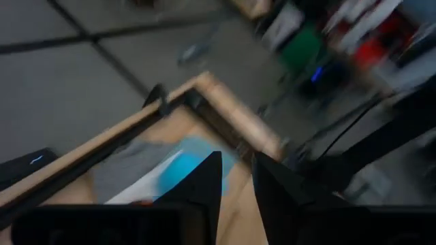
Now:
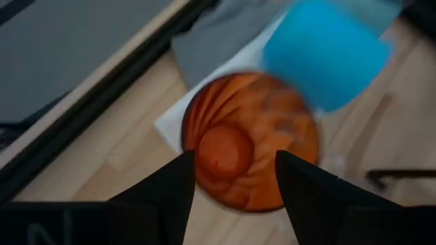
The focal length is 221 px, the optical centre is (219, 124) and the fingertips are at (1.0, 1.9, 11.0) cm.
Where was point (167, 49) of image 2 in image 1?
[83, 173]
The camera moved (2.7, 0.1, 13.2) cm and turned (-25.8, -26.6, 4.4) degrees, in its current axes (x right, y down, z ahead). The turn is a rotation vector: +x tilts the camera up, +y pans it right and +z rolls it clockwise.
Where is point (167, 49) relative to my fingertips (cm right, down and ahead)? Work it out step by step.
Same point in image 1: (83, 173)
Lens distortion: small
Without the rotation = (83, 173) rotated by (25.8, 26.6, -4.4) degrees = (201, 76)
Parallax in x = 201 - 167 = 34 px
Pixels from centre = 201 - 219 = -18 px
Depth = (focal length * move right - pixels from centre * move ahead) / parallax = (221 * 2.7 - (-18) * 13.2) / 34 = (596.7 - (-237.6)) / 34 = 834.3 / 34 = 24.5 cm
Right of the camera = (x - centre x) * depth / focal length = (167 - 219) * 24.5 / 221 = -5.8 cm
Down from the camera = (y - centre y) * depth / focal length = (49 - 124) * 24.5 / 221 = -8.3 cm
From the fingertips = (right, down, depth) - fingertips = (-5.8, -8.3, 24.5) - (1.0, 1.9, 11.0) = (-6.8, -10.2, 13.5) cm
Would the fingertips close on that exact spot? no
